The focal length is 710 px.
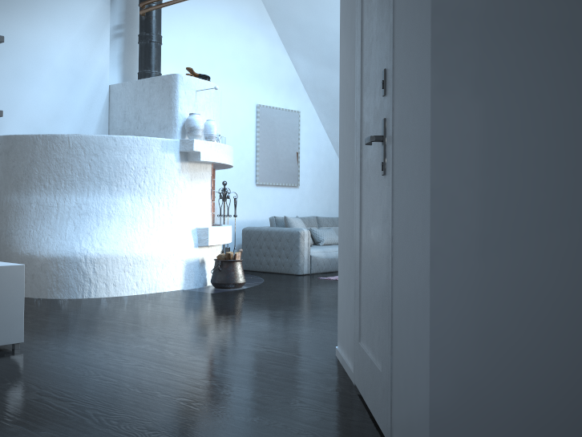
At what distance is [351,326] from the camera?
3667 mm

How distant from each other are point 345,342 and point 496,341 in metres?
2.04

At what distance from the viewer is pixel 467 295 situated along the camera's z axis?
6.30ft

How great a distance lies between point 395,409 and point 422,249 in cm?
69

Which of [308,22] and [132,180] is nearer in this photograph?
[132,180]

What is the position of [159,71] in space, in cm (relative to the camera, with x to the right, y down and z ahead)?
(-159, -176, 848)

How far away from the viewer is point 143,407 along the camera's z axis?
10.0ft

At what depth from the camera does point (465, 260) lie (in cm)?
192

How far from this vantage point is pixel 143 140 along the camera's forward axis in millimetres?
7285

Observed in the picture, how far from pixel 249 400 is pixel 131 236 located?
164 inches

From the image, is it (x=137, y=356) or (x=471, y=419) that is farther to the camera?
(x=137, y=356)

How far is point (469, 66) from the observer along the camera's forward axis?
1.91 metres

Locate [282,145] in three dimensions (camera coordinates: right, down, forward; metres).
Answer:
(-0.13, -1.12, 10.87)

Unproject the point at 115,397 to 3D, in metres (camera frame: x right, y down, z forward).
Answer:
(-0.79, 0.80, 3.22)

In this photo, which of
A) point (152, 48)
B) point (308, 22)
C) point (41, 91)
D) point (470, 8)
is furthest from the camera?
point (308, 22)

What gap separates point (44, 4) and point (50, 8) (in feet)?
0.27

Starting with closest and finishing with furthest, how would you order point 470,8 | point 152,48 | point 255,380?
point 470,8 < point 255,380 < point 152,48

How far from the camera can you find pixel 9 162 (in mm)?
7223

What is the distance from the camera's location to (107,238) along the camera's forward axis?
690 centimetres

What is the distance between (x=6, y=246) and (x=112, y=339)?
2.89 meters

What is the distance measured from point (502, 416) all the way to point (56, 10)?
7.26 meters

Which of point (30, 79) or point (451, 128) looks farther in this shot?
point (30, 79)

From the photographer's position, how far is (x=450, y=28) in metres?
1.95
